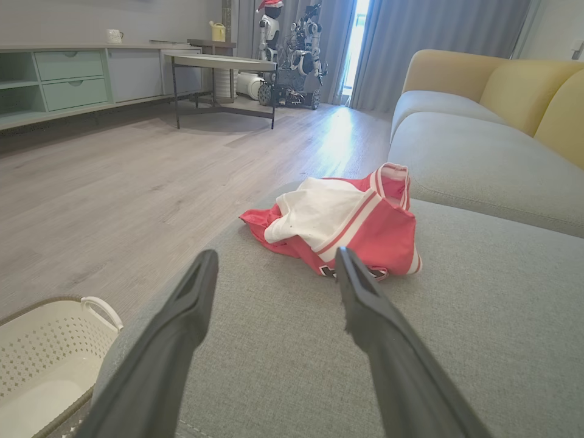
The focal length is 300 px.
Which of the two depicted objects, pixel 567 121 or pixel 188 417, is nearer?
pixel 188 417

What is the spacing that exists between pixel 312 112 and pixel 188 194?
222.6 cm

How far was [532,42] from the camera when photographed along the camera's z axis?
255.9cm

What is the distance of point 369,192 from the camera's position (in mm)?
306

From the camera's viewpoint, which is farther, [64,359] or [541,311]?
[64,359]

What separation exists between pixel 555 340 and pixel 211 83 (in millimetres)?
3127

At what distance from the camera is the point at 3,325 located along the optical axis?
0.451 metres

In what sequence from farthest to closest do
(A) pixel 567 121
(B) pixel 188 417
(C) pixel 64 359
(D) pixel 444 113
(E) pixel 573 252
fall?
(D) pixel 444 113, (A) pixel 567 121, (C) pixel 64 359, (E) pixel 573 252, (B) pixel 188 417

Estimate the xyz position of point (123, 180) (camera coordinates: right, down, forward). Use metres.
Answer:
(-0.756, -0.175, 1.293)

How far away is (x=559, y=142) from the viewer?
1224 millimetres

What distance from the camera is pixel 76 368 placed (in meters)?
0.529

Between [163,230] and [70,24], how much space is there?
182.0 cm

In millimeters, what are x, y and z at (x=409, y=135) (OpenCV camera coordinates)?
(435, -308, 1136)

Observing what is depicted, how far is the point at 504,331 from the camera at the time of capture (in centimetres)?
26.8

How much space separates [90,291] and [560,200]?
112.4 cm

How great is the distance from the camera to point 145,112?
2.409 meters

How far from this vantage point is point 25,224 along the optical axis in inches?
36.29

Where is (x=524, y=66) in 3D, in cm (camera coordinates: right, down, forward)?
(139.4, -91.9, 183.2)

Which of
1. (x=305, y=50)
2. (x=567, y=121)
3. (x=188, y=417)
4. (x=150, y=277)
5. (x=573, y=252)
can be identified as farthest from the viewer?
(x=305, y=50)

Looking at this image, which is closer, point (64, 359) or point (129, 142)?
point (64, 359)

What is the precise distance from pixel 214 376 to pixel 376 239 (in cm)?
19.6

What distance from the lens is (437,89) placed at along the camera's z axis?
2660mm

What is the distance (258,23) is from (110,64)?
2206 mm
